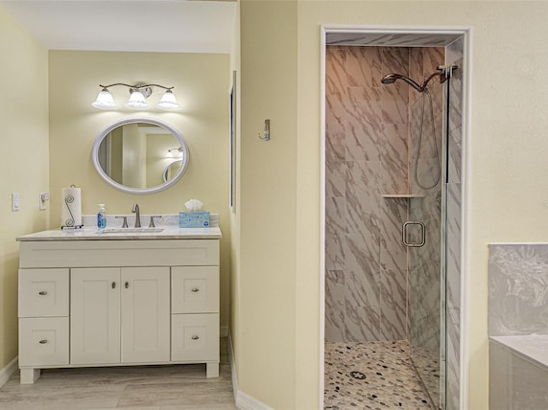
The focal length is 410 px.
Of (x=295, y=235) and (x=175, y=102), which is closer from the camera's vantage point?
(x=295, y=235)

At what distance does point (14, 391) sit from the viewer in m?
2.50

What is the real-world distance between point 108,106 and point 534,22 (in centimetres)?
283

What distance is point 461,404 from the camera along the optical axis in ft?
6.99

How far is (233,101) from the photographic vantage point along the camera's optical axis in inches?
111

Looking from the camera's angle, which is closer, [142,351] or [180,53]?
[142,351]

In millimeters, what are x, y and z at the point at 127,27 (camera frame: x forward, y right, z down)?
(2820, -1006, -1219)

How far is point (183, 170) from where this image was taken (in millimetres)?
3321

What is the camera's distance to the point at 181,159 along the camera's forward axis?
333 cm

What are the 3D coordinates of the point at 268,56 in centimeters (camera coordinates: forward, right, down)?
(209, -3, -75)

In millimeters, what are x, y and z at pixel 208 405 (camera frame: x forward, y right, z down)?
(2367, -375, 1153)

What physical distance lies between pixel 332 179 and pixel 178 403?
6.23ft

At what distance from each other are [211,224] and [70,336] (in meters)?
1.27

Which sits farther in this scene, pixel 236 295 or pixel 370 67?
pixel 370 67

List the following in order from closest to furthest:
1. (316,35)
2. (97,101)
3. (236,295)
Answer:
(316,35)
(236,295)
(97,101)

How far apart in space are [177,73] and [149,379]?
2.29 meters

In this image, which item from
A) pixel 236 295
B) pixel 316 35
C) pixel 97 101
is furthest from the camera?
pixel 97 101

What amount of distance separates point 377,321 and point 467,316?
4.11 ft

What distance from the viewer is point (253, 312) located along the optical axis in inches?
85.1

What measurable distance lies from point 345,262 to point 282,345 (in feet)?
4.29

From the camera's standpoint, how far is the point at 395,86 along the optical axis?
326 centimetres

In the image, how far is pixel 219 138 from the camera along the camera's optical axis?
336 cm

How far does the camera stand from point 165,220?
3319 mm
